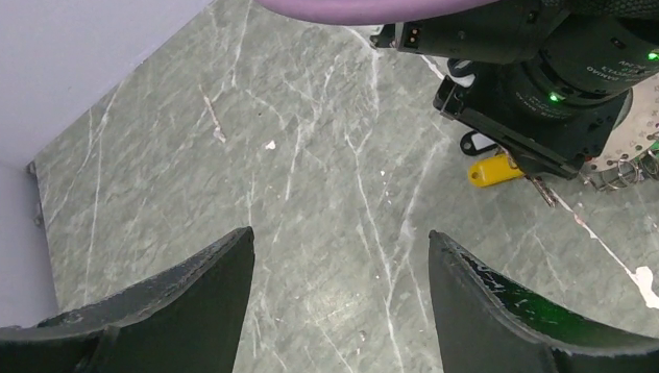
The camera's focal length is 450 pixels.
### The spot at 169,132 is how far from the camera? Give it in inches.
22.4

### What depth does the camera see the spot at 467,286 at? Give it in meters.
0.094

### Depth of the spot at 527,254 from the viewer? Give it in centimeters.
33.6

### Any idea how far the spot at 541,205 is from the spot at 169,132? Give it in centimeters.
43.6

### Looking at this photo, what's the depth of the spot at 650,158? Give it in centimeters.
31.6

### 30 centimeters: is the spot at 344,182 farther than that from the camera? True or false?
True

